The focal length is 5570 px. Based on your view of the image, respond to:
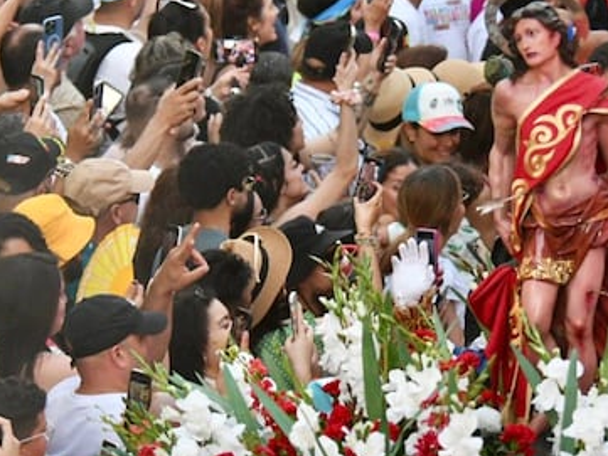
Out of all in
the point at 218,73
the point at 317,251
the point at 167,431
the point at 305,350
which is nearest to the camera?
the point at 167,431

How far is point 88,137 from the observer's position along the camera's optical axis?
19.8 metres

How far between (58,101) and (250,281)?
338 centimetres

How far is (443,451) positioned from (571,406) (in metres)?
0.29

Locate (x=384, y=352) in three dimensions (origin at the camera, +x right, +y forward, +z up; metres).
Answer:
(0.18, 12.49, -0.28)

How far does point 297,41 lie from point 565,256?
10.4m

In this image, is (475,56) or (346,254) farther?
(475,56)

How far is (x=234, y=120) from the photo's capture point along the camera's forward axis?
20463 mm

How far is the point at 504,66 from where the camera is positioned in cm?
1580

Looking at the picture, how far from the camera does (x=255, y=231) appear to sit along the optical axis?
18.2m

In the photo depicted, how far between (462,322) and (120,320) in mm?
1289

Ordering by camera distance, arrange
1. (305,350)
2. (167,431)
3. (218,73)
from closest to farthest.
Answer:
(167,431) → (305,350) → (218,73)

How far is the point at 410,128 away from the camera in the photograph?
20621mm

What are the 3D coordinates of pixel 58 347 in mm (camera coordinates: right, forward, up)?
(-780, 17693, -379)

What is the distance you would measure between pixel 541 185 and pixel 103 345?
10.8 ft

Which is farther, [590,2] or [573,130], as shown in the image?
[590,2]

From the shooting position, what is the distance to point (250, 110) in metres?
20.4

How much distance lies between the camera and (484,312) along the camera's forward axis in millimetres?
13541

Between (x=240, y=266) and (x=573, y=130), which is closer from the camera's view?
(x=573, y=130)

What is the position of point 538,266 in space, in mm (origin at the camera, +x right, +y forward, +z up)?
(557, 13249, -92)

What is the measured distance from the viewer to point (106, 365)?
1647 centimetres

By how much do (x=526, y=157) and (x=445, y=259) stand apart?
4535 mm

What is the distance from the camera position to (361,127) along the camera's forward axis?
70.9ft
